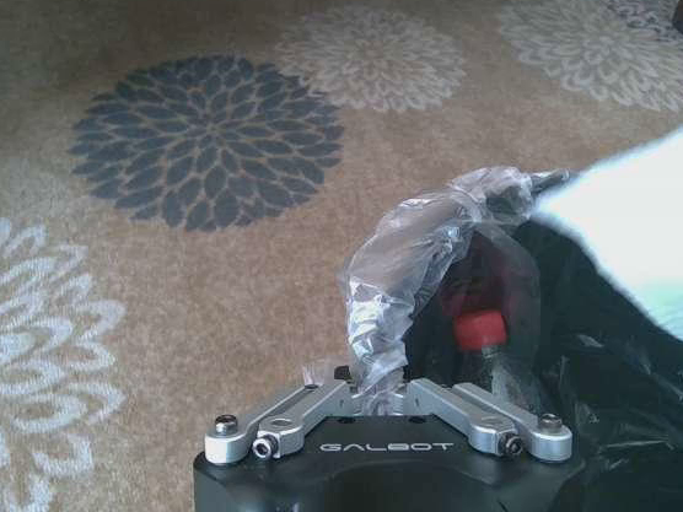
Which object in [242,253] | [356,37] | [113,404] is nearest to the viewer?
[113,404]

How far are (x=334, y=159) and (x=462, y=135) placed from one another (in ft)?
0.695

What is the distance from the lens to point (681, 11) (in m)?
1.013

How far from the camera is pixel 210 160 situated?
0.668 meters

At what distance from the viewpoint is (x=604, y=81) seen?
88.9 cm

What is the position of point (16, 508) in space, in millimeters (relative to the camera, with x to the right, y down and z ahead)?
(-272, 212, 402)

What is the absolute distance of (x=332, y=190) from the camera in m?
0.656

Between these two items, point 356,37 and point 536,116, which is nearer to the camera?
point 536,116

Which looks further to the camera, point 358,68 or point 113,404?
point 358,68

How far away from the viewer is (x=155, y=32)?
839 millimetres

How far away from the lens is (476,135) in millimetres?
756

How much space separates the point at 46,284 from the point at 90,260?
51 mm

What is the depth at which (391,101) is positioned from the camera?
78.7 cm

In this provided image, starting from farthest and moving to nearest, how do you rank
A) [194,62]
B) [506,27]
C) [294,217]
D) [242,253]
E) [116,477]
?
[506,27], [194,62], [294,217], [242,253], [116,477]

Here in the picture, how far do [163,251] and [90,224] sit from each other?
0.328 ft

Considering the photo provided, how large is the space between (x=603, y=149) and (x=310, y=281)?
0.538m

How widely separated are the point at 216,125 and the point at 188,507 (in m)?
0.508

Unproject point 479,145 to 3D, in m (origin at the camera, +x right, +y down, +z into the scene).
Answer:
(0.212, -0.169, 0.743)

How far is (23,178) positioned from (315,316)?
41.6 cm

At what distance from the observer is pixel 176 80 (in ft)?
2.512

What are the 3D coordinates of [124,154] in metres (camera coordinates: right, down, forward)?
(-0.294, -0.138, 0.659)

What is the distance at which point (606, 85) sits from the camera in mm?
881

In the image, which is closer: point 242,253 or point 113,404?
point 113,404
